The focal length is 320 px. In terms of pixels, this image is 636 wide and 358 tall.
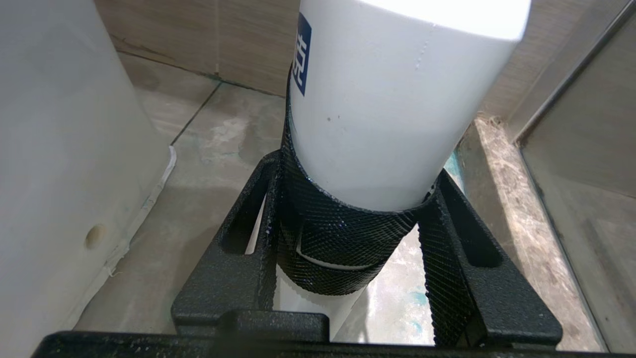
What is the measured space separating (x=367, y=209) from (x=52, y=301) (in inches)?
9.18

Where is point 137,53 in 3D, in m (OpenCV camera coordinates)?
(-0.275, -0.191, 0.479)

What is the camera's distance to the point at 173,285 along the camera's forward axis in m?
0.247

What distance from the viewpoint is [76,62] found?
0.193m

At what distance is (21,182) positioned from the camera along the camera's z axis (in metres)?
0.174

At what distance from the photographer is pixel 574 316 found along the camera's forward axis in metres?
0.255

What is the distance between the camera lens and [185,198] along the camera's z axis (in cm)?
31.1

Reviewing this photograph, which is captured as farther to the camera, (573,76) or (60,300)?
(573,76)

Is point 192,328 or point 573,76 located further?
point 573,76

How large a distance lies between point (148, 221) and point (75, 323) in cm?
9.4

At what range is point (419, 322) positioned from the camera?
246 mm

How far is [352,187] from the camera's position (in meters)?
0.082

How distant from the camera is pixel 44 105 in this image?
178mm

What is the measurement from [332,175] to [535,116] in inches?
16.36

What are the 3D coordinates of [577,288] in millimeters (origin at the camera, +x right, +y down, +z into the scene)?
(222, 94, 274)

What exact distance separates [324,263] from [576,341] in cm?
25.3

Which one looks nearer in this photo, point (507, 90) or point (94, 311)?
point (94, 311)

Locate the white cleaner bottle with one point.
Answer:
(382, 99)
